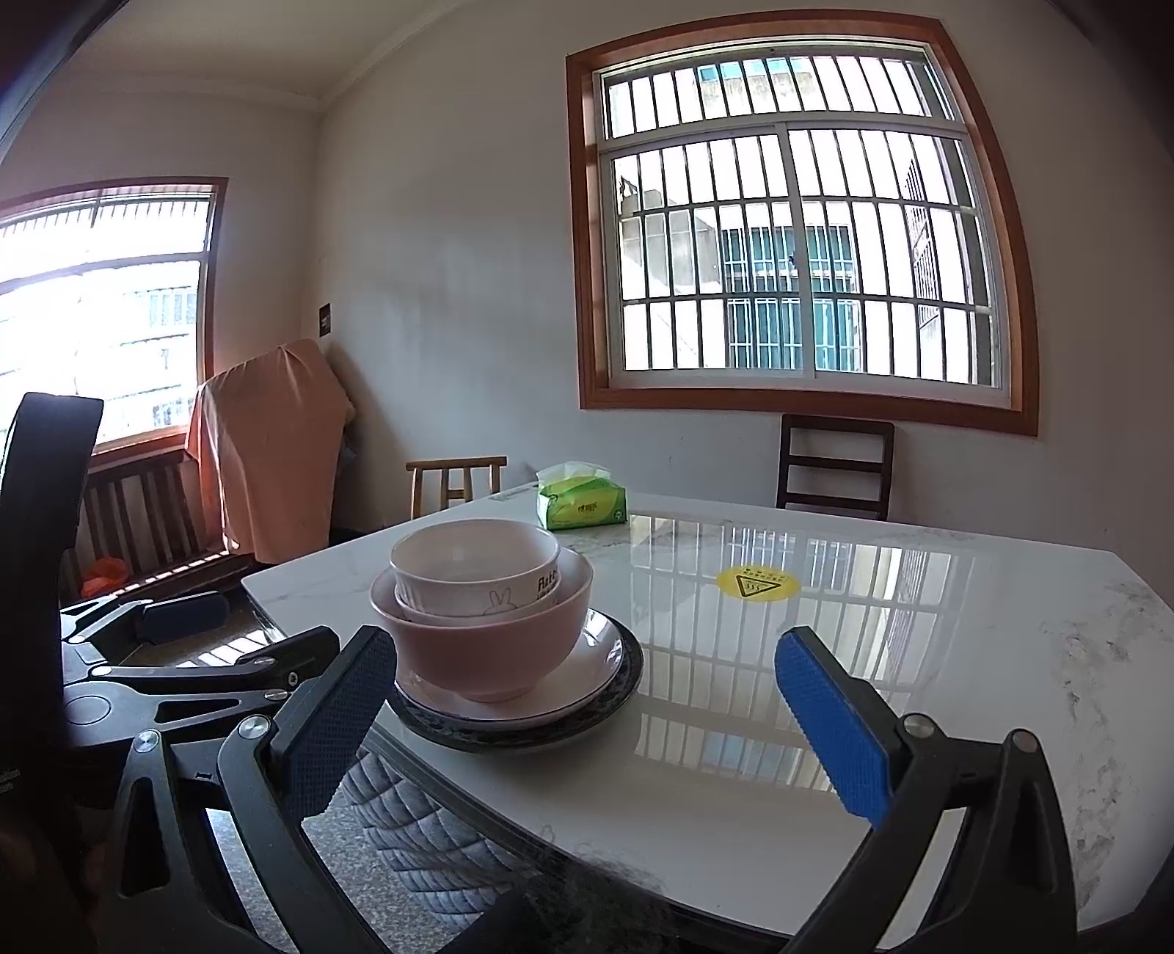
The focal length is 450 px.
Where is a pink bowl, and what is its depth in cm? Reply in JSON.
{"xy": [491, 660], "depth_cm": 23.4}
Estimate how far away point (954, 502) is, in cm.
97.7
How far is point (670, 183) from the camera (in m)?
1.388
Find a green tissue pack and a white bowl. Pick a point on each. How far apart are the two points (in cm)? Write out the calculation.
Green tissue pack: at (577, 494), depth: about 70.4 cm
White bowl: at (458, 568), depth: about 29.8 cm
Gap in the image plane: about 9.1 cm
Depth gap = 70.4 - 29.8 = 40.6 cm
Distance = sqrt(gap in the image plane^2 + depth gap^2) = sqrt(9.1^2 + 40.6^2) = 41.6 cm
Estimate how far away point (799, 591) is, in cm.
45.1
